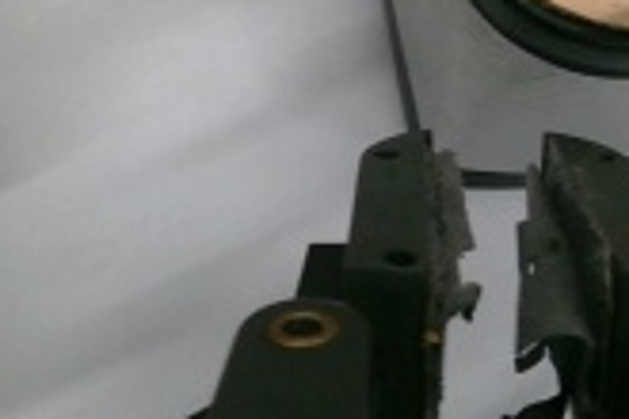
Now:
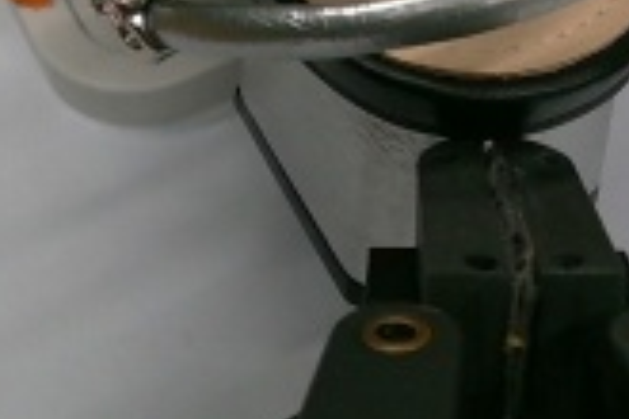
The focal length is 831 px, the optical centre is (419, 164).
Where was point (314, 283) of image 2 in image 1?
out of view
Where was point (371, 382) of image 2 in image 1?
on the gripper
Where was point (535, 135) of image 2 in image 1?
on the gripper
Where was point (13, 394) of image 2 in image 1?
out of view
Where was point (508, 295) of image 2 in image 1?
on the gripper
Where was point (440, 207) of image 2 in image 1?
on the gripper
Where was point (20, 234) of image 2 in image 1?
out of view
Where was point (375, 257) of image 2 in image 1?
on the gripper
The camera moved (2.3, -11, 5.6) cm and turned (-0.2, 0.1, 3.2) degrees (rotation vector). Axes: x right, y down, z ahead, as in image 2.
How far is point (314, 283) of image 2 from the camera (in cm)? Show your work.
Match in image 1: out of view, so can't triangulate
Depth by eye ≈ 15.6 cm
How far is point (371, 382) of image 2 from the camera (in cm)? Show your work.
Match in image 1: it moves with the camera, so can't triangulate
Depth by eye ≈ 6.4 cm
